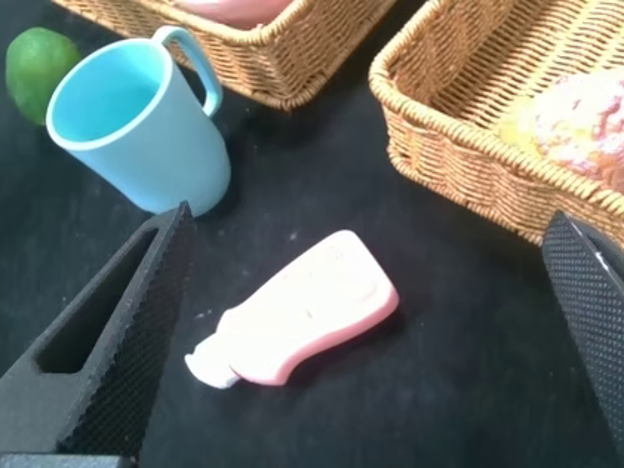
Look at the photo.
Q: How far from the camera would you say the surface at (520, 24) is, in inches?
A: 12.8 in
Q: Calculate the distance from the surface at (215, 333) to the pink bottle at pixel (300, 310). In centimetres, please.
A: 5.0 cm
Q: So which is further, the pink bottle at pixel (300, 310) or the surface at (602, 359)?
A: The pink bottle at pixel (300, 310)
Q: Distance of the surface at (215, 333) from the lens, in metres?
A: 0.263 m
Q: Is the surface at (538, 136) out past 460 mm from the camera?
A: No
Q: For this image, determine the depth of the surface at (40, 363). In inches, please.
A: 3.1 in
